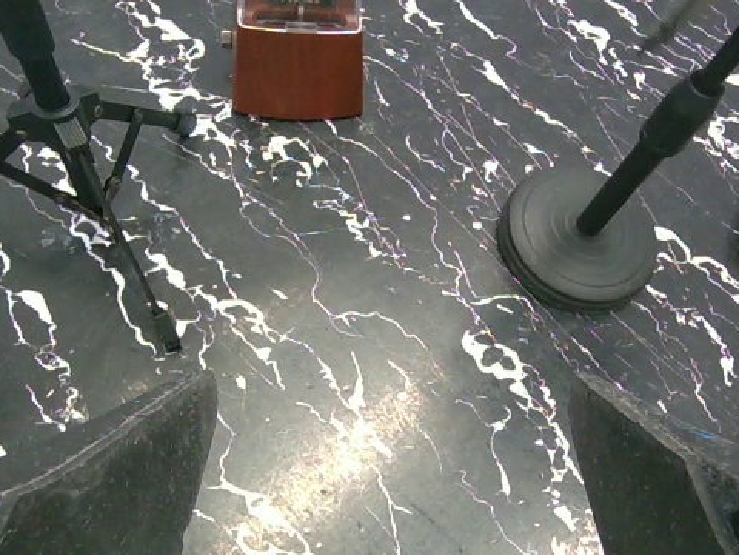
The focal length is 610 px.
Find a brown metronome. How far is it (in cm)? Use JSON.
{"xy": [296, 39], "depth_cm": 38.0}
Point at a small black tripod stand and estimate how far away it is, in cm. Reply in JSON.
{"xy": [53, 114], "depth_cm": 27.6}
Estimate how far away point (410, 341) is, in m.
0.363
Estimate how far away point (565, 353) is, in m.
0.378
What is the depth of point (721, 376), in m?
0.390
